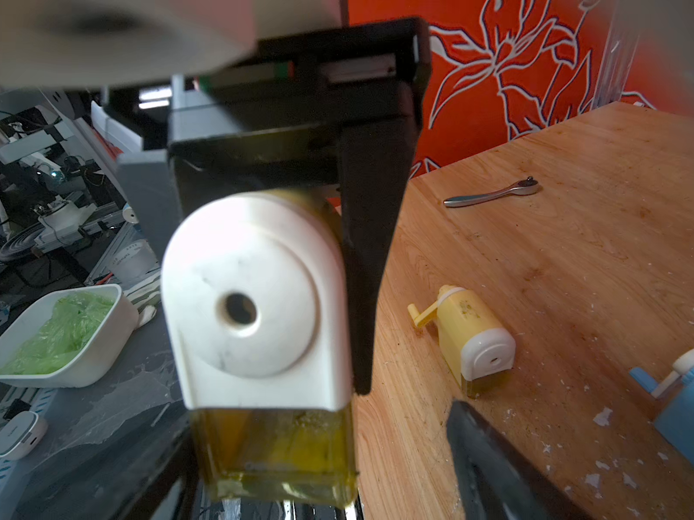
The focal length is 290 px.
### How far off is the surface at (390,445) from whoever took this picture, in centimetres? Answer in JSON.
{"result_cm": 30.0}

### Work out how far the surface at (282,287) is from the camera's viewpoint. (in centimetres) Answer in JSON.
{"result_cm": 6.0}

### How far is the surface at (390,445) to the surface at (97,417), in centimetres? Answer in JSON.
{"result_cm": 41.7}

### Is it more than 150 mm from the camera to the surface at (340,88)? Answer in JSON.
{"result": false}

